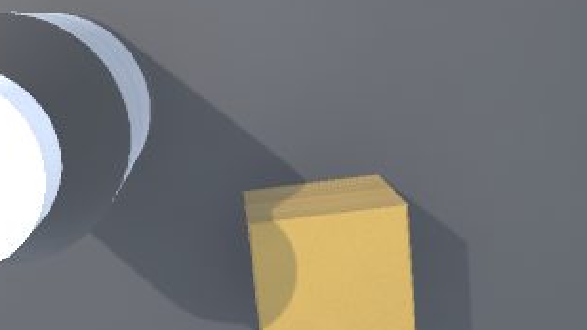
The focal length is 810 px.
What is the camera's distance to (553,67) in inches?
8.84

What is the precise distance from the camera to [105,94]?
0.471 ft

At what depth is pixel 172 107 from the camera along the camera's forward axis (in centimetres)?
21.7

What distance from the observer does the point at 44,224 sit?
5.27 inches

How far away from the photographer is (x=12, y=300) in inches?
8.76

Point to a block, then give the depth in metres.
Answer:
(332, 271), 0.190 metres

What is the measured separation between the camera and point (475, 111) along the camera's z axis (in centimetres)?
22.5
